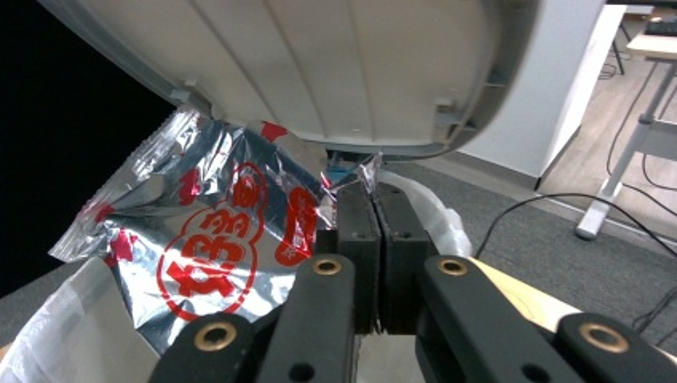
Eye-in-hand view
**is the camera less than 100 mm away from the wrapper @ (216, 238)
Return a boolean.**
False

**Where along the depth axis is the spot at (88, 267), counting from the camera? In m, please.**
0.173 m

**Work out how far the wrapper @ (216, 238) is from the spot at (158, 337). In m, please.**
0.039 m

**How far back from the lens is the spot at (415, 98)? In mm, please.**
167 mm

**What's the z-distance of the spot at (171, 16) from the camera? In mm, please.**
148 mm

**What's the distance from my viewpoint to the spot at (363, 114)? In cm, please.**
19.5 cm

